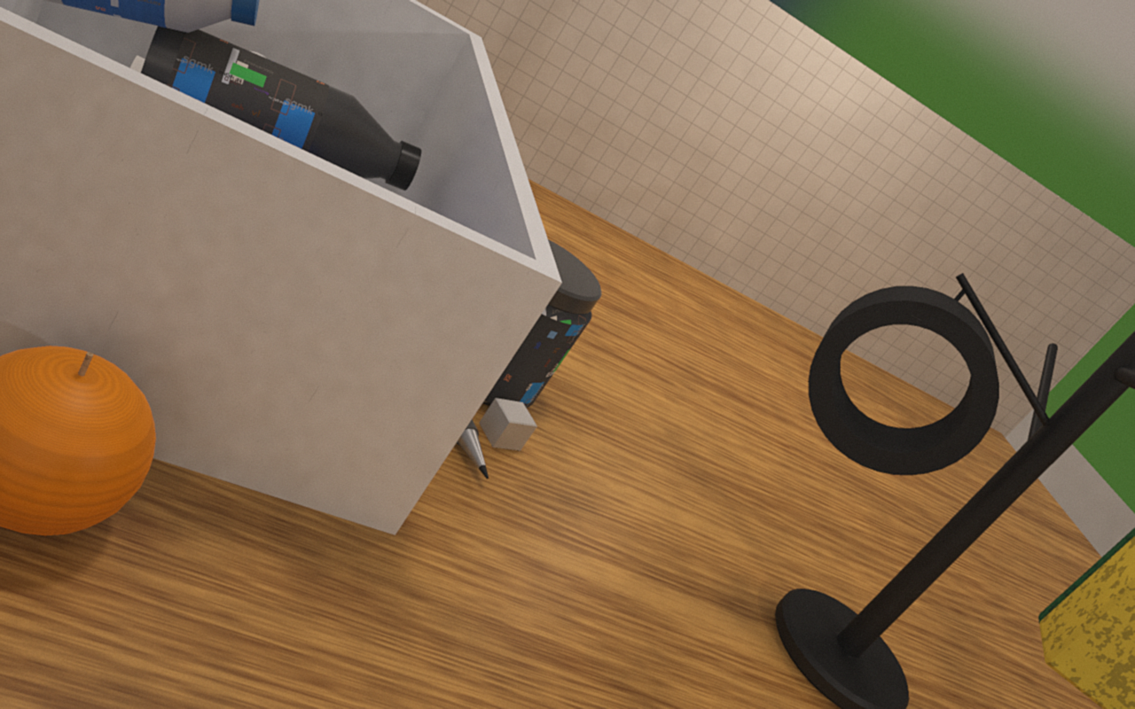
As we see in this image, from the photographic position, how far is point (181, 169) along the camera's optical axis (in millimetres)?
401

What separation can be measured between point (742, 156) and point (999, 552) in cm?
51.8

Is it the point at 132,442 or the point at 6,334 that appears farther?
the point at 6,334

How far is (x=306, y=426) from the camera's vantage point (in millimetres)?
480

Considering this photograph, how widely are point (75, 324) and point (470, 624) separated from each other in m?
0.233

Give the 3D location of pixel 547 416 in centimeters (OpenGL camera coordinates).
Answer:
(-1.4, -4.5, -72.3)

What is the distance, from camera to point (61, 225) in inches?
15.98

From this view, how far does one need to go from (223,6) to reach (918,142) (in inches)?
34.44

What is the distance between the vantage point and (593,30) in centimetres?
107.8

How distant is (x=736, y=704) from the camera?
57.3 cm

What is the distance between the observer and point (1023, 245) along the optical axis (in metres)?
1.273

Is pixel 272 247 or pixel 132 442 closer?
pixel 132 442

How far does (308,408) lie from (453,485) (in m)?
0.140

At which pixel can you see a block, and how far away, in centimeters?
(507, 424), 64.0 centimeters

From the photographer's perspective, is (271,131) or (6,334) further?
(271,131)

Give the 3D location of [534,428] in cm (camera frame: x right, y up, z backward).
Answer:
(-2.2, -4.9, -65.4)

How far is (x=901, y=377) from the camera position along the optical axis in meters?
1.362

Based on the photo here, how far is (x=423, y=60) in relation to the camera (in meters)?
0.779
